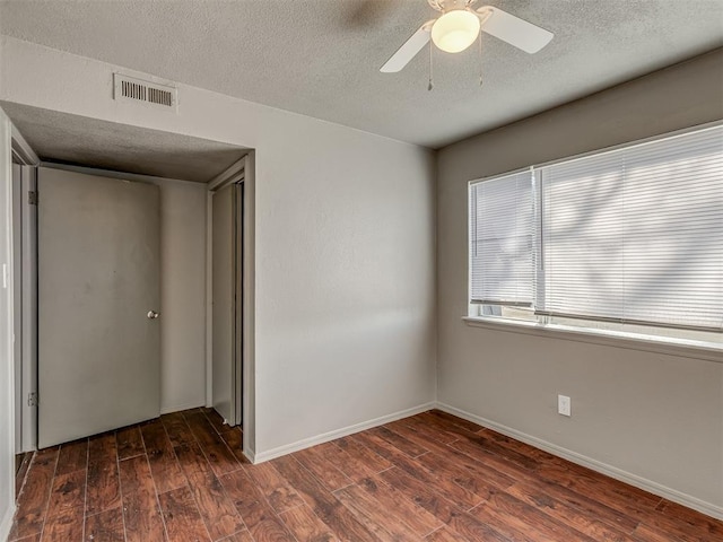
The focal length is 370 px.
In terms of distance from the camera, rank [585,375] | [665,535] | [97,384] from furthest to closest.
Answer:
[97,384], [585,375], [665,535]

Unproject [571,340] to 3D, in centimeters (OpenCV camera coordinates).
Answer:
(140, 46, 250)

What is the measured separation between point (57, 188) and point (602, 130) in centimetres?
374

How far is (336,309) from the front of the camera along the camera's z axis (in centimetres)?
290

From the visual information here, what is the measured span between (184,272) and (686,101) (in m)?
3.83

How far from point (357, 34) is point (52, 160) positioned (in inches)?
101

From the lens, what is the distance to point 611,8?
1615 millimetres

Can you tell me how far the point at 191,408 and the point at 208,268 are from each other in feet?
4.35

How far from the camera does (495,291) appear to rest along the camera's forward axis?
3025 mm

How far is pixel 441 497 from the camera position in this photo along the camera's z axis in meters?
2.12

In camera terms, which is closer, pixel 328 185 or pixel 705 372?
pixel 705 372

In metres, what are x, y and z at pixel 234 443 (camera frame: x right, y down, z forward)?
(-0.95, 1.29, 2.79)

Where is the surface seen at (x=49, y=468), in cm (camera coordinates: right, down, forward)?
(-201, 127, 241)

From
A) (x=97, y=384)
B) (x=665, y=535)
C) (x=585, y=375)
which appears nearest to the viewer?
(x=665, y=535)

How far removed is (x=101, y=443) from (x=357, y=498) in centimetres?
202

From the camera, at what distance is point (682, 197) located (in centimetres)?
204

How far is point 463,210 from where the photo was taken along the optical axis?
325 centimetres

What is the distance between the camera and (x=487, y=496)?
6.98 ft

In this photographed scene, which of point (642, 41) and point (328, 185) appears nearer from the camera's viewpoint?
point (642, 41)

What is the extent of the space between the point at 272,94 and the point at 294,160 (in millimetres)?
459

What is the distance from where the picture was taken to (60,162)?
9.41ft

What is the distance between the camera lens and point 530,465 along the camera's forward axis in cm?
245
